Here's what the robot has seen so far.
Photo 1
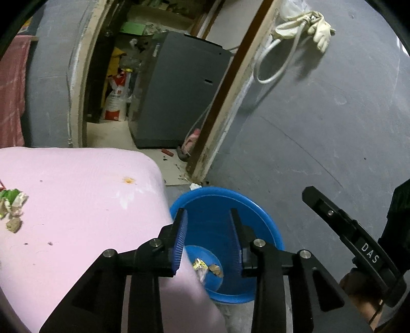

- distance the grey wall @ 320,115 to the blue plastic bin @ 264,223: 488 millimetres
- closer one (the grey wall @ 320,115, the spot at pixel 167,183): the grey wall @ 320,115
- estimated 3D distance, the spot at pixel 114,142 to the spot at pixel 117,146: 60 millimetres
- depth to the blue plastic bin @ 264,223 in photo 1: 365 millimetres
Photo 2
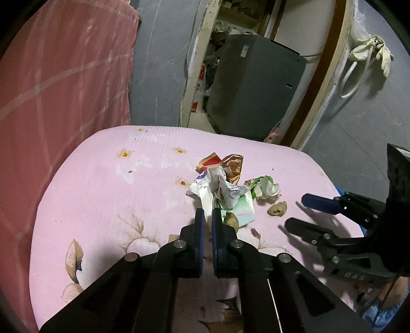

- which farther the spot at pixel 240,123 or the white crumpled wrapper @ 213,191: the spot at pixel 240,123
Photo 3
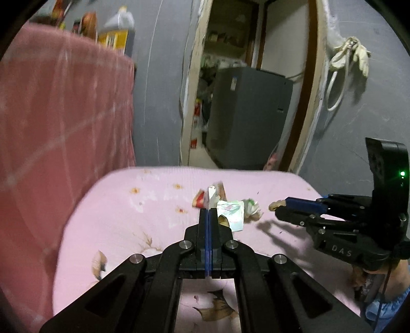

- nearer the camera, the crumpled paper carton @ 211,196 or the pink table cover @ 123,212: the crumpled paper carton
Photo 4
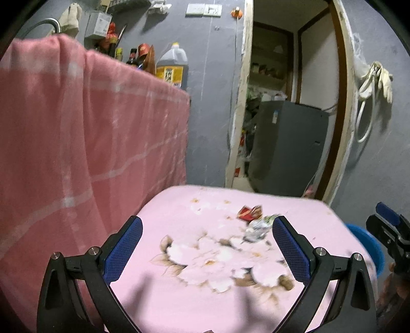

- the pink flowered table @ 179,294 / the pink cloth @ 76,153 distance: 174 millimetres
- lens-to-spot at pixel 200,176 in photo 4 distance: 788 millimetres
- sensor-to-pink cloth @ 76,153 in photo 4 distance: 99 millimetres
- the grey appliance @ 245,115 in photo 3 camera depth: 1035 millimetres
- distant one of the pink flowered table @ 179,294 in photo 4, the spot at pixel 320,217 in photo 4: the spot at pixel 320,217 in photo 4
